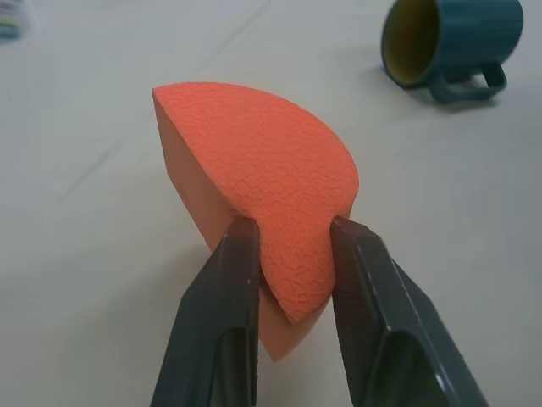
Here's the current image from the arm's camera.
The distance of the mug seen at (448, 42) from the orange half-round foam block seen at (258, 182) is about 24.6 cm.
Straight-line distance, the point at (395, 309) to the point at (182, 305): 4.0 cm.
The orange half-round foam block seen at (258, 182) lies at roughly 9.9 cm from the camera.
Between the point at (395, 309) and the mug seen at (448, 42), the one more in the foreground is the point at (395, 309).
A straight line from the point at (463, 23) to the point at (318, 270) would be 26.9 cm long.
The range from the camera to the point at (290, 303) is 8.2 cm.
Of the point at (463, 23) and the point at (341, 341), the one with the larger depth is the point at (463, 23).
